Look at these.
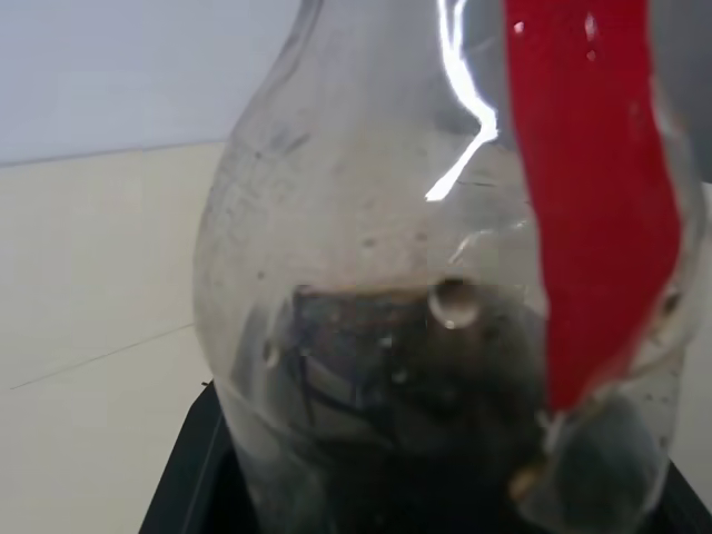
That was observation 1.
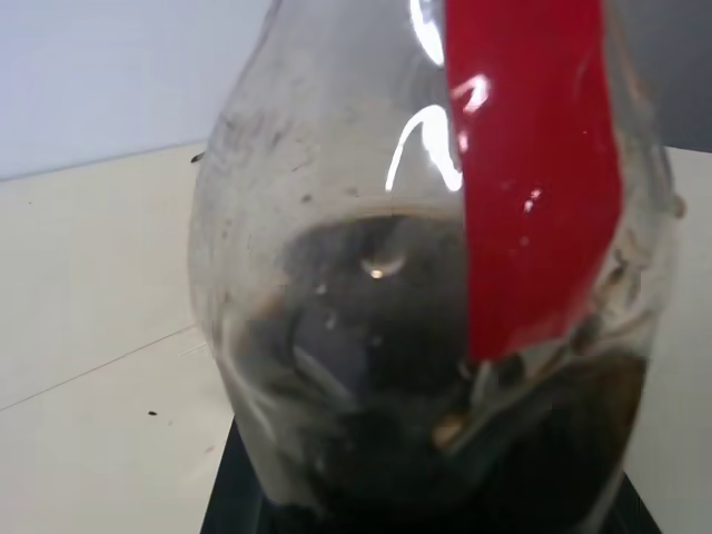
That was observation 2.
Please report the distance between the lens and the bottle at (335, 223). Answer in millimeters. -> 185 mm.
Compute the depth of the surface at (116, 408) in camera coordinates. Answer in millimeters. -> 186 mm.
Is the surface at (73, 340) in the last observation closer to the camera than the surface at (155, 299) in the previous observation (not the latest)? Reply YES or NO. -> YES.
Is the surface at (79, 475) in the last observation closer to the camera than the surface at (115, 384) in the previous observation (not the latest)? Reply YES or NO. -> YES.
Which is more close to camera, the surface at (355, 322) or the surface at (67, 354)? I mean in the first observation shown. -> The surface at (355, 322).
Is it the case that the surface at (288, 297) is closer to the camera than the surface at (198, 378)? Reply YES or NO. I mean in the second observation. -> YES.
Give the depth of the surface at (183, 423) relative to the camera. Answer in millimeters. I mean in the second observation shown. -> 179 mm.
